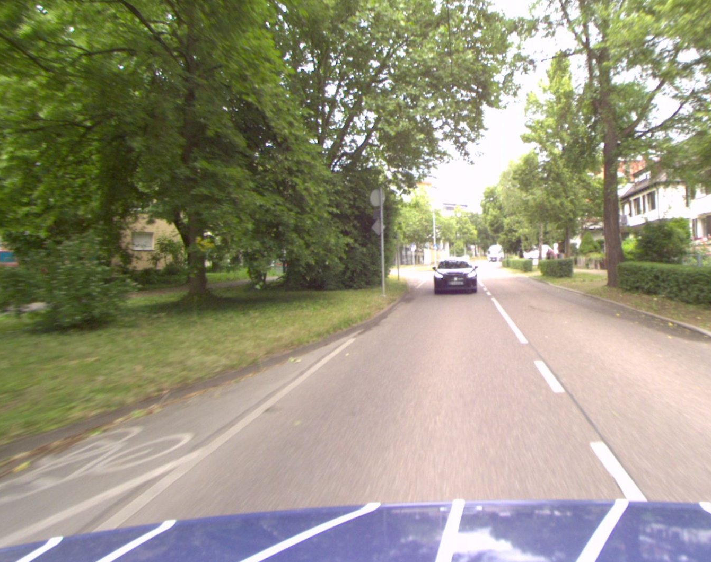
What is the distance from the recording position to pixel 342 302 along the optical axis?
15.7m

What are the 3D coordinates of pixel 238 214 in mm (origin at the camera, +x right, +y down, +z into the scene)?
(-2470, -1518, 11686)

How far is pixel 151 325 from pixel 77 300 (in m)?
1.64

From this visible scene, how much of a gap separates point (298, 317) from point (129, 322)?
4.03 meters

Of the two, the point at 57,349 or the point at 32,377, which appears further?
the point at 57,349

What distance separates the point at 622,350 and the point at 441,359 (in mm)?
3039

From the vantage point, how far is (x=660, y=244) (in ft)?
43.2

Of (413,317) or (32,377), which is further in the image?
(413,317)

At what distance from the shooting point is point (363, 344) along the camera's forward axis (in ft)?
31.8

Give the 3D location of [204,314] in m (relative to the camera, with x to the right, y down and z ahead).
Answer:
(-3.55, 0.81, 13.31)

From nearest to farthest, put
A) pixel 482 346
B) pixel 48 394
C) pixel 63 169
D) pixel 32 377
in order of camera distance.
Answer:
pixel 48 394 → pixel 32 377 → pixel 482 346 → pixel 63 169

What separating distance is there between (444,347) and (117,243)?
1170cm

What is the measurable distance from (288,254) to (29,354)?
522 centimetres

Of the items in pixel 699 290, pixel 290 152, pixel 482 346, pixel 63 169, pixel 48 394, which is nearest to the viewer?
pixel 48 394

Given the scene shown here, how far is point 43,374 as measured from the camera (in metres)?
7.58

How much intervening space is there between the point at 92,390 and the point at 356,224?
13729mm

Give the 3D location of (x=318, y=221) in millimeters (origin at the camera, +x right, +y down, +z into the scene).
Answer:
(-930, -1787, 14851)

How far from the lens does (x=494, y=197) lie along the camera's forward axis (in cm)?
5241

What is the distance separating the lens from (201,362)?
7.70m

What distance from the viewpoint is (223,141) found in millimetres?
13216

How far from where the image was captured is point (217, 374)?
7214 millimetres

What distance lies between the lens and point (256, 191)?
1281 cm

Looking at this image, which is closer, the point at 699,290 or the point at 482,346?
the point at 482,346
